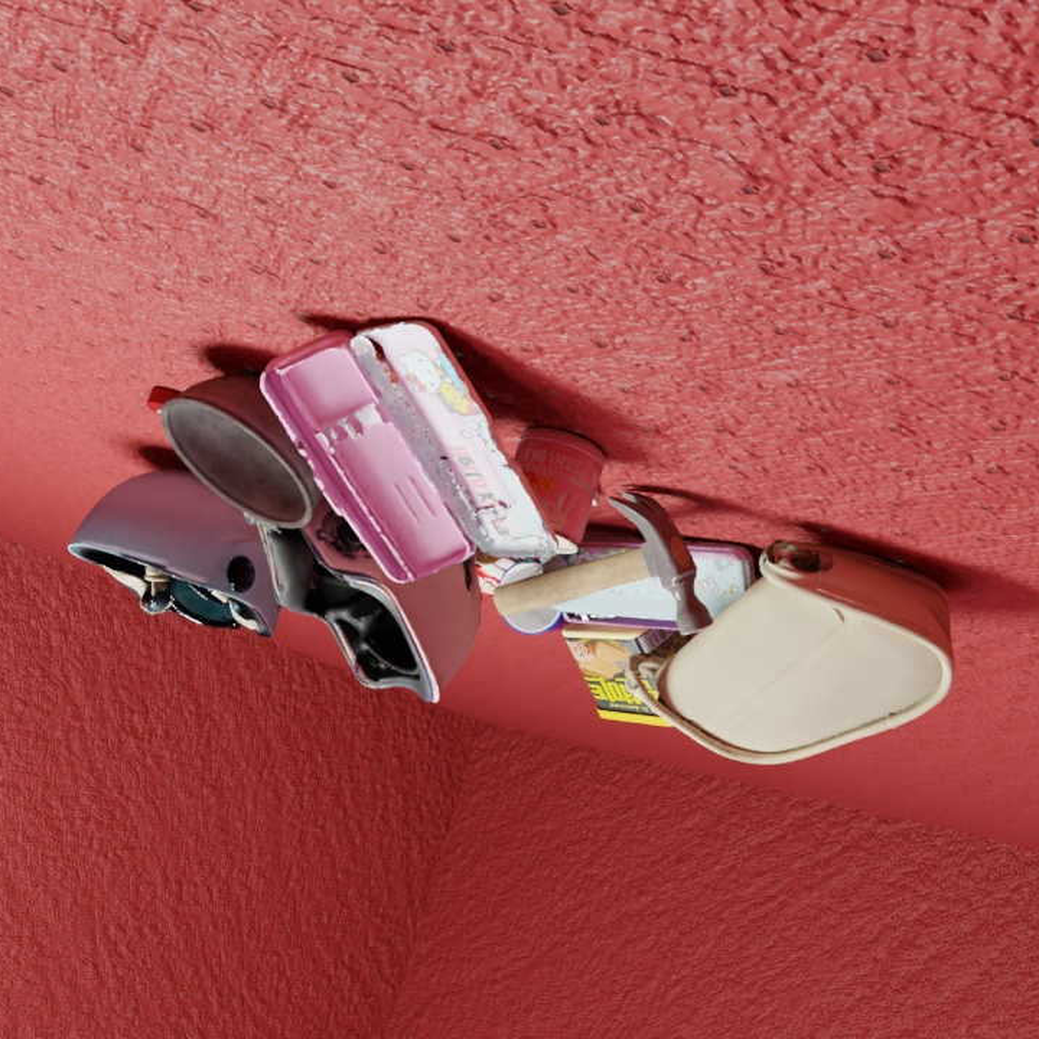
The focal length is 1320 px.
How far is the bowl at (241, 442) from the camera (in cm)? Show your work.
Opposite edges: (200, 382), (285, 528)
True span ≈ 13.6 cm
Apparent span = √((285 − 200)² + (528 − 382)²) = 169 px
Distance = focal length × true span ÷ apparent span = 1320 × 13.6 ÷ 169 = 106.2 cm
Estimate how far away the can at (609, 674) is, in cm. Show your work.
Opposite edges: (561, 631), (675, 631)
True span ≈ 11.1 cm
Apparent span = 675 − 561 = 114 px
Distance = focal length × true span ÷ apparent span = 1320 × 11.1 ÷ 114 = 128.5 cm
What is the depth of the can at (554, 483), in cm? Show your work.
Opposite edges: (559, 429), (559, 554)
True span ≈ 9.3 cm
Apparent span = 554 − 429 = 125 px
Distance = focal length × true span ÷ apparent span = 1320 × 9.3 ÷ 125 = 98.2 cm
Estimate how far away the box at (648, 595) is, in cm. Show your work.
Opposite edges: (568, 562), (754, 574)
True span ≈ 16.9 cm
Apparent span = √((754 − 568)² + (574 − 562)²) = 186 px
Distance = focal length × true span ÷ apparent span = 1320 × 16.9 ÷ 186 = 119.9 cm
